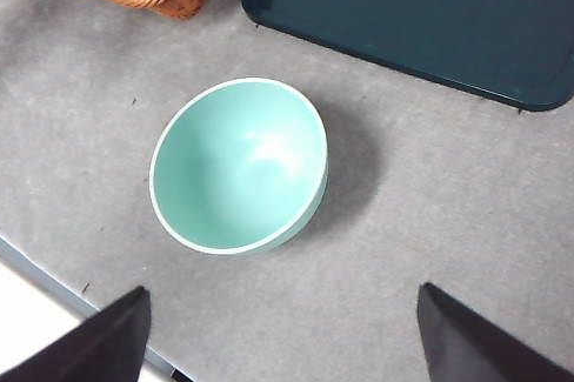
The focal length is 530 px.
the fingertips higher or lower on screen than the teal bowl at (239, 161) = lower
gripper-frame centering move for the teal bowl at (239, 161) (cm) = left by 3; down by 6
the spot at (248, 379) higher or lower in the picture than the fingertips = lower
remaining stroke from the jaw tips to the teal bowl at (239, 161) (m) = 0.27
